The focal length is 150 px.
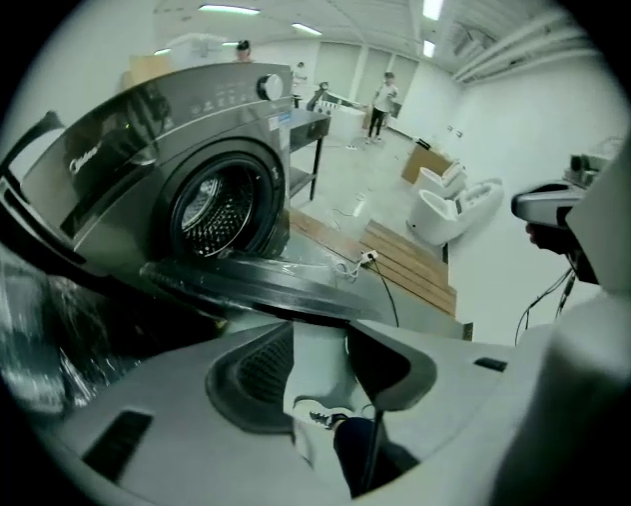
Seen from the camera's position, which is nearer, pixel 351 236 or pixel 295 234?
pixel 295 234

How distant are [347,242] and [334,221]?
0.517m

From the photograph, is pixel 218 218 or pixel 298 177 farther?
pixel 298 177

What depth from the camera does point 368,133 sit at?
313.5 centimetres

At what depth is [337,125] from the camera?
2491 millimetres

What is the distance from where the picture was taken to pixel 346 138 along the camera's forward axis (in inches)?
104.16

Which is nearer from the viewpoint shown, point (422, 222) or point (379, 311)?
point (379, 311)

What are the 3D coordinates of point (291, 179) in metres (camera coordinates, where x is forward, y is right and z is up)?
(1.187, -0.208, 0.621)

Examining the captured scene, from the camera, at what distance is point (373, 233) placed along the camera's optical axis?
1349 mm

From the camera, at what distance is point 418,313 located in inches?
32.16

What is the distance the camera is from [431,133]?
123.30 inches

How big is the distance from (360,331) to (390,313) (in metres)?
0.890

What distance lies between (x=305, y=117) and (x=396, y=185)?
184.8 centimetres

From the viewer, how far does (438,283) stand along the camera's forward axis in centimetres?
107.2

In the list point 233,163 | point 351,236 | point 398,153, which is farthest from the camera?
point 398,153

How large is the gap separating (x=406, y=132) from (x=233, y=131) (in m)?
5.874

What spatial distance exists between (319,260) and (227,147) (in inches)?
29.57

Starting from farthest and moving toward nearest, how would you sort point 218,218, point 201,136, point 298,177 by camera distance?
point 298,177 → point 218,218 → point 201,136

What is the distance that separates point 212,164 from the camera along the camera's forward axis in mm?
254

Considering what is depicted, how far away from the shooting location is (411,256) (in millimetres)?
1223

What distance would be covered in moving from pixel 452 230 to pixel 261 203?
178.9 cm

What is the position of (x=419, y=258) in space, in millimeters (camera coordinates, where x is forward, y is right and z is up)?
(1234, 969, -55)

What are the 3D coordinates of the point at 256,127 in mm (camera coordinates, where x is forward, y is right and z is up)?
(282, -143, 298)
